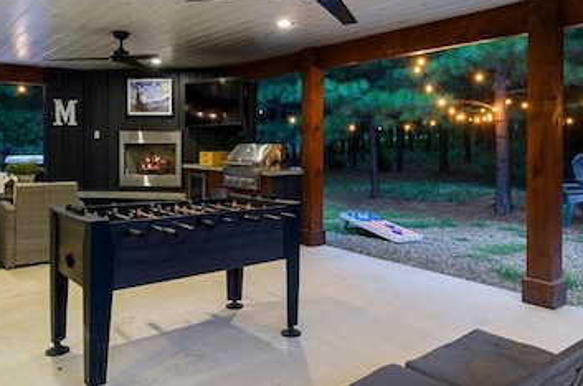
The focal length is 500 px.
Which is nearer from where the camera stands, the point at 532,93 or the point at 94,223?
the point at 94,223

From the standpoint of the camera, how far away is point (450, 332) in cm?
358

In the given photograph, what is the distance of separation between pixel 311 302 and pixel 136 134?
4.99m

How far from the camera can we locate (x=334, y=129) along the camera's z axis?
397 inches

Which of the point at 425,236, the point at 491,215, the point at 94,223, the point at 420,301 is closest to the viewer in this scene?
the point at 94,223

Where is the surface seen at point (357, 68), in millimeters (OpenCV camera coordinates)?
(1444, -2733, 10620)

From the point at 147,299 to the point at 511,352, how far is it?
9.73 ft

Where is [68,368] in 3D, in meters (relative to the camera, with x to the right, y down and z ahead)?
(-1.29, 1.00, 3.04)

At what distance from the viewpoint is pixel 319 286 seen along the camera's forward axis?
4.66 m

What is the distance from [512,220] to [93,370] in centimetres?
703

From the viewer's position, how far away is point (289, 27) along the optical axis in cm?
488

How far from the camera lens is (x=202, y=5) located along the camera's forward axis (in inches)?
163

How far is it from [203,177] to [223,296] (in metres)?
3.17

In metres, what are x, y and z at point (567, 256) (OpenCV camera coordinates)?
(3.11, 0.70, 5.74)

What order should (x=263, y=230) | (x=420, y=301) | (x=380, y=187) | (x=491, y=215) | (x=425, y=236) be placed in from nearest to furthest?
(x=263, y=230) < (x=420, y=301) < (x=425, y=236) < (x=491, y=215) < (x=380, y=187)

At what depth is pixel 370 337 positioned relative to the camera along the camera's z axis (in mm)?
3501

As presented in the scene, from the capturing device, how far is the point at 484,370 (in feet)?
6.95

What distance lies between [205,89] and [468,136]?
6.38m

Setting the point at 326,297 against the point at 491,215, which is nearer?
the point at 326,297

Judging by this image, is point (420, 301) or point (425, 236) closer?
point (420, 301)

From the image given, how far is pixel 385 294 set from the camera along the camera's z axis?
443cm

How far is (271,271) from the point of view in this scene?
17.0 ft

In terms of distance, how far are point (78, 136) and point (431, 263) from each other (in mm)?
5711
